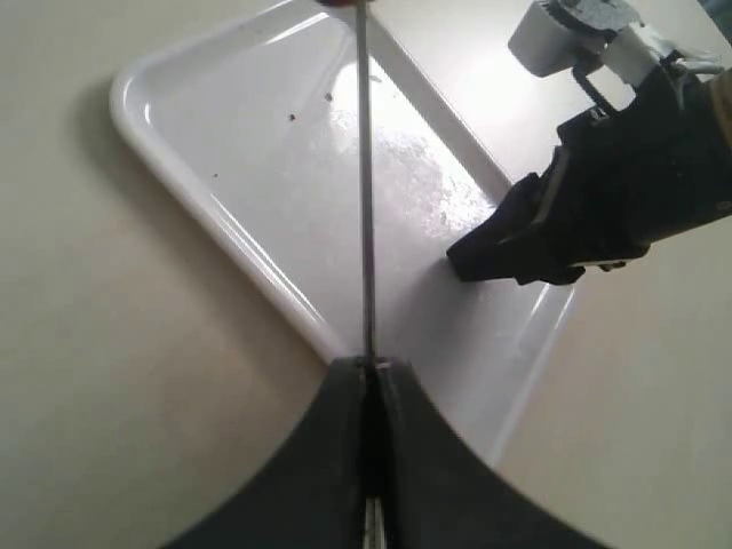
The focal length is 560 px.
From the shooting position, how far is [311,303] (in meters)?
0.273

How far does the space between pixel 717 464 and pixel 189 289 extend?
1.294 ft

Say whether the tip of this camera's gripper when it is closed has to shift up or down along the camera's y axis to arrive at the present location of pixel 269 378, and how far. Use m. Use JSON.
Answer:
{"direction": "down", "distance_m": 0.025}

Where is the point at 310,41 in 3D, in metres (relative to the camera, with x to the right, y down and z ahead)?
(-0.032, -0.123, 0.337)

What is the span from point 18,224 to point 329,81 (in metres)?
0.185

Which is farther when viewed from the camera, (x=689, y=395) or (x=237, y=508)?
(x=689, y=395)

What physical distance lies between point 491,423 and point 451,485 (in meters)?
0.252

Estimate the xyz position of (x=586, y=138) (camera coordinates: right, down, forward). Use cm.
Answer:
(9.5, -4.7, 24.3)

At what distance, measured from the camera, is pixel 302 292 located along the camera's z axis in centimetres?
27.3

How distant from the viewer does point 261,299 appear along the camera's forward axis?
261mm

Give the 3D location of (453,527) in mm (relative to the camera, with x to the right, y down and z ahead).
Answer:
(10, 30, 61)

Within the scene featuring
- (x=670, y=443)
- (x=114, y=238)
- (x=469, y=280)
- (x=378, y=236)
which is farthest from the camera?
(x=670, y=443)

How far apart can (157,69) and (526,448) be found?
0.906 feet

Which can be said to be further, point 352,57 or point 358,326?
point 352,57

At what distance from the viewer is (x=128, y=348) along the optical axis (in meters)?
0.223

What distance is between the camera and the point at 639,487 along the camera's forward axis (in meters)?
0.355

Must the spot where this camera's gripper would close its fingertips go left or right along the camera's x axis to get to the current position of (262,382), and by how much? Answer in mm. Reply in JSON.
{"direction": "left", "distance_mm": 46}

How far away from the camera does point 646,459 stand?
0.369 meters

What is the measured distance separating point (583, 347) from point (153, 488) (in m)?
0.279

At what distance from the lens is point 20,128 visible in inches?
9.07

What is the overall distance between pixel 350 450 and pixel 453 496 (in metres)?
0.018

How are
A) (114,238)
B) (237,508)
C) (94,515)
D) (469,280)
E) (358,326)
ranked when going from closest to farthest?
(237,508), (94,515), (114,238), (358,326), (469,280)

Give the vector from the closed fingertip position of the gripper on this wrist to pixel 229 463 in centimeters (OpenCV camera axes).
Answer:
(-5.6, 5.4, 10.8)

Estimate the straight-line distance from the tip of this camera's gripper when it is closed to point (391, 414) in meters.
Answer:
0.030

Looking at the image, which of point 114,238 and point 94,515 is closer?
point 94,515

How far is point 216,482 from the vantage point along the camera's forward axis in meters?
0.222

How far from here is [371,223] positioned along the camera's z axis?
30.9 centimetres
